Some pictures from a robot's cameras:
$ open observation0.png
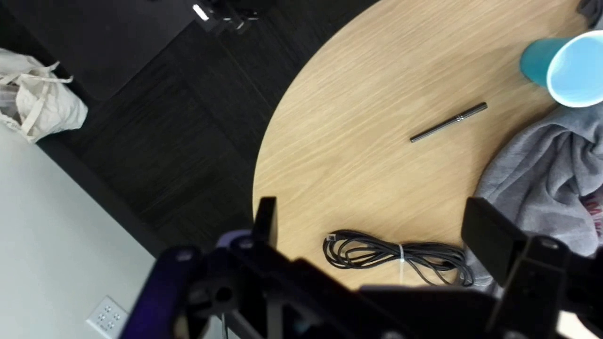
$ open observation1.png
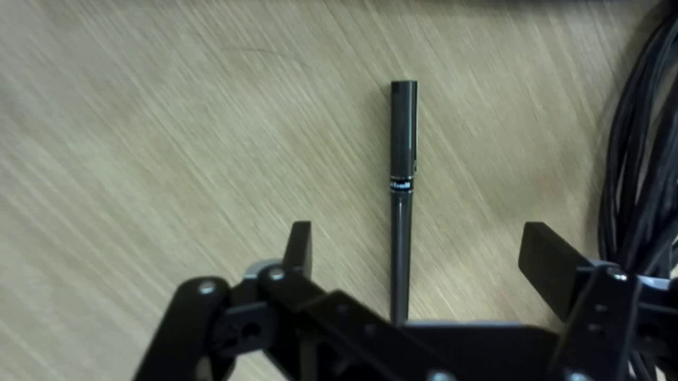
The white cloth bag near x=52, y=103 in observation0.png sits 1.32 m from the camera.
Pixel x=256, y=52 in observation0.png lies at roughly 1.33 m from the camera.
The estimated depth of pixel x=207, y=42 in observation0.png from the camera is 1.32 m.
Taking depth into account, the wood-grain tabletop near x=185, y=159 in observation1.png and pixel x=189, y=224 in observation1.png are 0.03 m apart.
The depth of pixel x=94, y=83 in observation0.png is 1.16 m.
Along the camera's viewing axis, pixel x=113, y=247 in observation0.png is 1.55 m out.
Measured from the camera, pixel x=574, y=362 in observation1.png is 0.07 m away.
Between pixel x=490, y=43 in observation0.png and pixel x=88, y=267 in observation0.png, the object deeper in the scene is pixel x=88, y=267 in observation0.png.
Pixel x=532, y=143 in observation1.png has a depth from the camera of 0.19 m.
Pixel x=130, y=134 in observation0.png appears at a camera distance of 1.51 m.
